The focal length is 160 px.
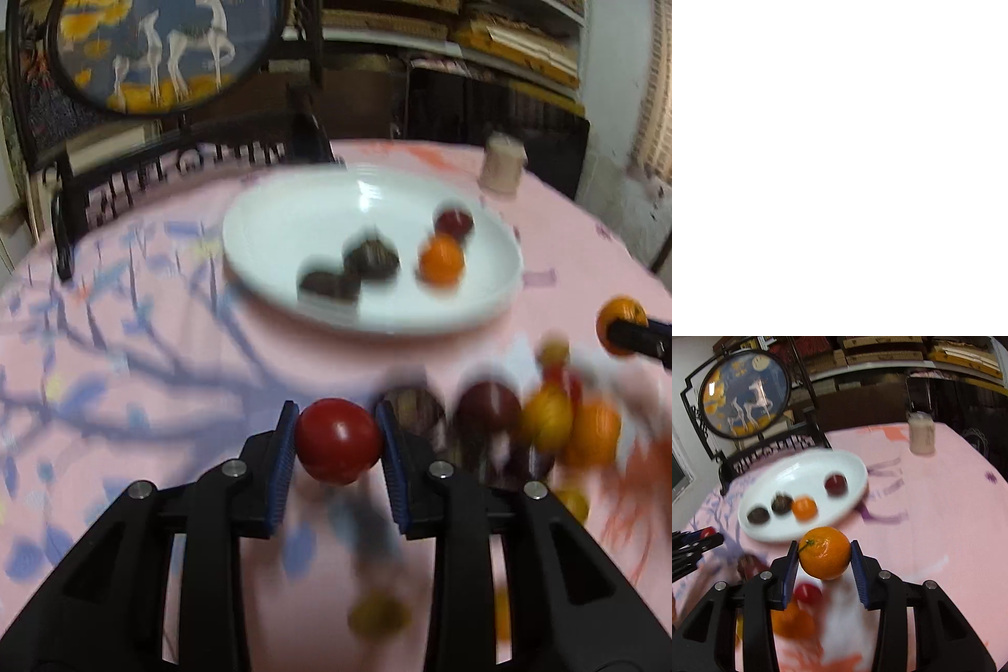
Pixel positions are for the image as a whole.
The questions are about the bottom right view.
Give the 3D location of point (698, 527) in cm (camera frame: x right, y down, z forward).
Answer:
(-41.1, 7.0, 32.5)

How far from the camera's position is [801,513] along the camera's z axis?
0.229 m

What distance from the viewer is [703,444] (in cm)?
35.7

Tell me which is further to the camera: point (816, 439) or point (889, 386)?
point (889, 386)

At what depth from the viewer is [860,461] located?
28.5cm

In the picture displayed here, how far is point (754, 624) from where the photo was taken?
0.134 ft

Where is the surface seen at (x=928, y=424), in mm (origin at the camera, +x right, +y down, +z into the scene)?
(193, -168, 273)

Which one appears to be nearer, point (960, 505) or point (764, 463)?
point (960, 505)

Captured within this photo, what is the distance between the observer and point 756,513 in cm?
24.6

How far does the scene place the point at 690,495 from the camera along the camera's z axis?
2.820ft

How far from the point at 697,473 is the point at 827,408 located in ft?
3.868

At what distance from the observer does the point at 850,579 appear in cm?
16.6

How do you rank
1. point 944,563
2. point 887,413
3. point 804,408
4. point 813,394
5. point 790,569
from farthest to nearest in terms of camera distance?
point 804,408 > point 887,413 > point 813,394 > point 944,563 > point 790,569

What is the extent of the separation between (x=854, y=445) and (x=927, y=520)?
31.4 centimetres

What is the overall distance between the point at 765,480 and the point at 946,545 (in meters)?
0.373

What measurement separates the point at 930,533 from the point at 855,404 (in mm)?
1039

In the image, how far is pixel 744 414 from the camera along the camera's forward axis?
1.171ft
